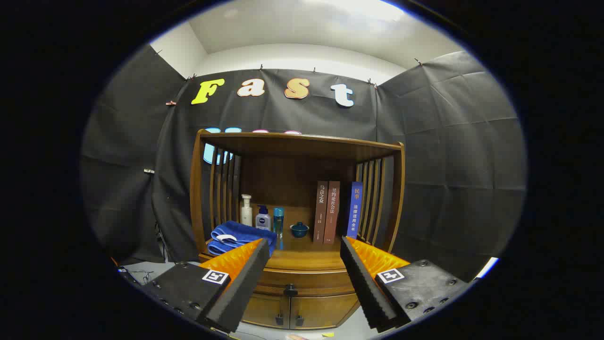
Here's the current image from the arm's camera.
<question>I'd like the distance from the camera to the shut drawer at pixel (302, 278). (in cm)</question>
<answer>30.9</answer>
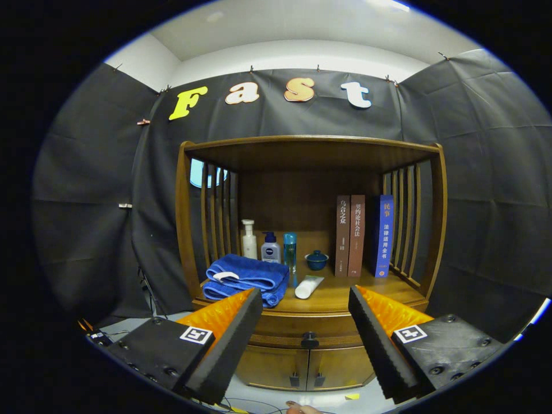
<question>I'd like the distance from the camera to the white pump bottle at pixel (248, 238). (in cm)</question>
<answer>56.9</answer>
